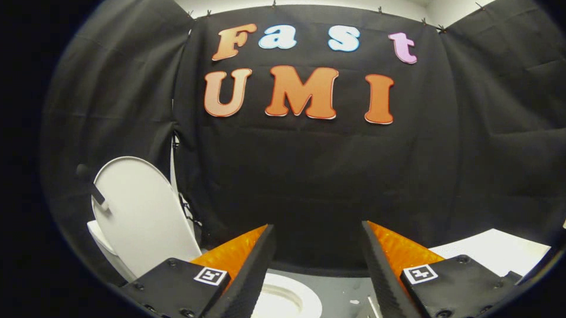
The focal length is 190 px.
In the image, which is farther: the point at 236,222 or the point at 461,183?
the point at 236,222

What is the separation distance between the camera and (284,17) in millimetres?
1067

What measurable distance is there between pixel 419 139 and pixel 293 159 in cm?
75.6

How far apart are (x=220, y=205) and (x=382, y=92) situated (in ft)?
4.469

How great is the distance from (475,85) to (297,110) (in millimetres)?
1202

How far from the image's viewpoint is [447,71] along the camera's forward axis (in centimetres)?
82.0

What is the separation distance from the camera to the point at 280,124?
42.82 inches

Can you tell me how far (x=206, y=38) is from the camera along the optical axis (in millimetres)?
1194

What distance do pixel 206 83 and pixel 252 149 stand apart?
26.39 inches

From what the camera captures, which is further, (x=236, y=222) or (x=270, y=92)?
(x=236, y=222)

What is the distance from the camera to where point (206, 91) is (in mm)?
1218

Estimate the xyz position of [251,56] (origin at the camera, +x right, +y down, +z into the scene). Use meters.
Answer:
(-0.247, -0.773, 1.115)

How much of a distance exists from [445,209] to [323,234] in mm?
834

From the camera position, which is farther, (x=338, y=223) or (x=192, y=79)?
(x=192, y=79)

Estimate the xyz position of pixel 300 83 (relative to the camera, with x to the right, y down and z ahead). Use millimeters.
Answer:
(85, -499, 1037)

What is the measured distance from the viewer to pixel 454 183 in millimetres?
854

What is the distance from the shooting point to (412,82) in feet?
2.948

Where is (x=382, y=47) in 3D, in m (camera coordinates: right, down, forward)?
(0.602, -0.831, 0.925)

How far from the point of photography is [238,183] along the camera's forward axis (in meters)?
1.225

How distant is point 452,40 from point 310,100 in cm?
128.0

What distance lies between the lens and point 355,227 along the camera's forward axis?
1055mm
